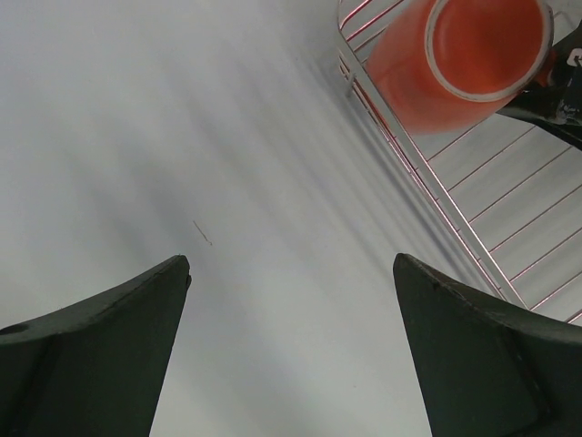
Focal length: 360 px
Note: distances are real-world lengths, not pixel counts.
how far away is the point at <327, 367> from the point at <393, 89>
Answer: 8.8 inches
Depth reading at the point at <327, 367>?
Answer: 11.7 inches
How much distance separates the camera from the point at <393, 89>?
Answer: 8.5 inches
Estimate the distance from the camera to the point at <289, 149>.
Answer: 11.0 inches
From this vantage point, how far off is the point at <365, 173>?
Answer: 11.2 inches
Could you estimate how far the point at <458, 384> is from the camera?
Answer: 3.6 inches
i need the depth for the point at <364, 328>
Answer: 11.7 inches
